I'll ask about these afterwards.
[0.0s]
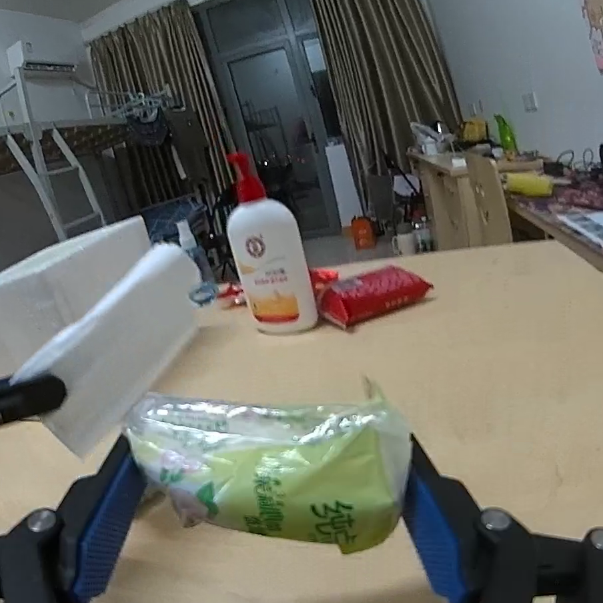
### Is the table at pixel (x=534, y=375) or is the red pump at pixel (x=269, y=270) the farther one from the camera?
red pump

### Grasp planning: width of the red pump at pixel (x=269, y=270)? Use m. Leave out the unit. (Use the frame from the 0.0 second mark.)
0.076

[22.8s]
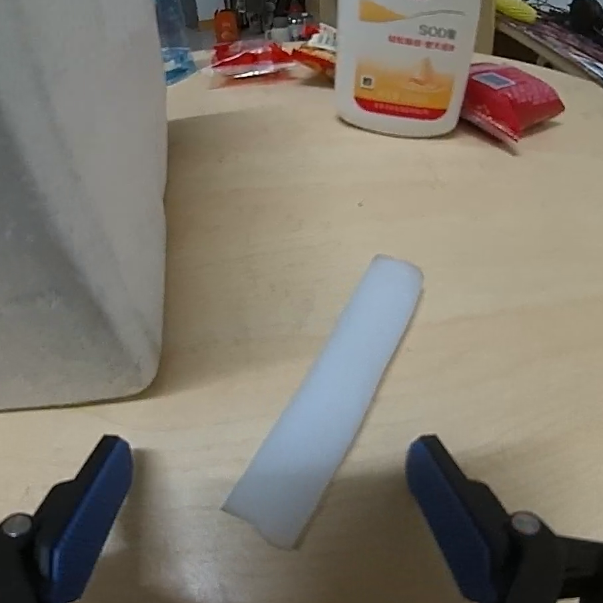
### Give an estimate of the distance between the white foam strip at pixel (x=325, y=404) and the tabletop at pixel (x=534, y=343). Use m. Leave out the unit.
0.091

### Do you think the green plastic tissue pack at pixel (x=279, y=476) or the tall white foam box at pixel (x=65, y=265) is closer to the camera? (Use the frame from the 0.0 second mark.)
green plastic tissue pack

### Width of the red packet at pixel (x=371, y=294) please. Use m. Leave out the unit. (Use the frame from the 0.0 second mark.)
0.050

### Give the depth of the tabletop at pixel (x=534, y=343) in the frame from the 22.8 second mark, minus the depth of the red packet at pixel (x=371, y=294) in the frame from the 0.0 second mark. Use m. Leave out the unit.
-0.282

